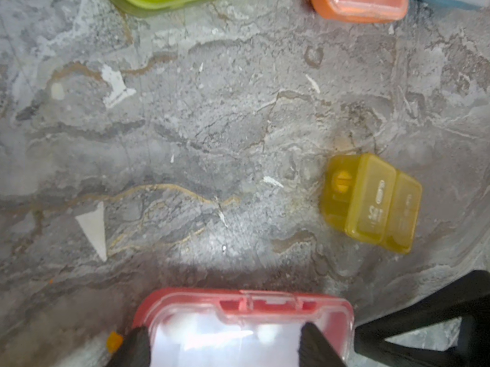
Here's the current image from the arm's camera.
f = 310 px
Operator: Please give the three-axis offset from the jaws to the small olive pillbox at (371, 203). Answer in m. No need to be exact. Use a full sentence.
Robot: Getting the fingertips onto the small olive pillbox at (371, 203) requires moving 0.07 metres right, 0.00 metres up and 0.07 metres forward.
